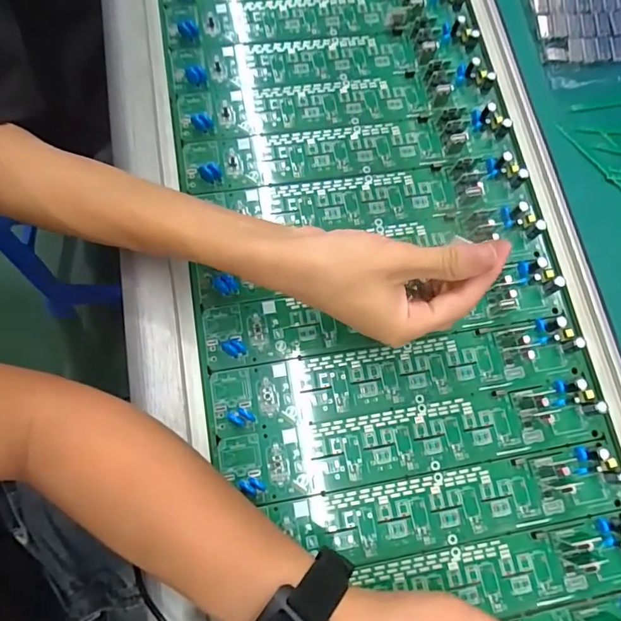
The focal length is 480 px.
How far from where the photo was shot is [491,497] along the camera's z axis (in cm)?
33.6

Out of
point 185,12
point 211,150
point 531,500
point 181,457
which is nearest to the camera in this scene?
point 181,457

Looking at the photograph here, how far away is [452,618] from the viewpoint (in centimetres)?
23.7

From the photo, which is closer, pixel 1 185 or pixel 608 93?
pixel 1 185

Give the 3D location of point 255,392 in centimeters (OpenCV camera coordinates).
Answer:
(-4.0, 6.0, 34.5)

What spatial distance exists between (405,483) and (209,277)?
208mm

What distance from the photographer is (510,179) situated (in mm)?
404

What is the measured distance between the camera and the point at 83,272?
1127 mm

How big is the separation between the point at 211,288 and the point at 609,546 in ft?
1.096

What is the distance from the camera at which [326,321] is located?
36.2cm

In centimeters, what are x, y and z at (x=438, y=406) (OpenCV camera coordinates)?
(9.4, 7.1, 35.1)

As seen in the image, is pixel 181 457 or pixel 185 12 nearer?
pixel 181 457

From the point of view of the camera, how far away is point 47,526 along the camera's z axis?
0.405 meters

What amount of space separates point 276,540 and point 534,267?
0.277 metres

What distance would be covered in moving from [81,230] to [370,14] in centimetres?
33.6

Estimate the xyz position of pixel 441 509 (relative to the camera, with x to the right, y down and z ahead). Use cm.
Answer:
(9.1, 13.8, 33.1)

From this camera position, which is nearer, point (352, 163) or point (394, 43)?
point (352, 163)

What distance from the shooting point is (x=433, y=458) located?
0.340 meters

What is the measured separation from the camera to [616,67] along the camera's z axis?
0.431 metres

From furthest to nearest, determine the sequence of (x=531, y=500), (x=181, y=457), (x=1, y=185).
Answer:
1. (x=531, y=500)
2. (x=1, y=185)
3. (x=181, y=457)

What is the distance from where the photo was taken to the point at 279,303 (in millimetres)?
365

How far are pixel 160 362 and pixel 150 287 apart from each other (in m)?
0.057

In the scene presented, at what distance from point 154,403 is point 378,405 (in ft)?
0.519
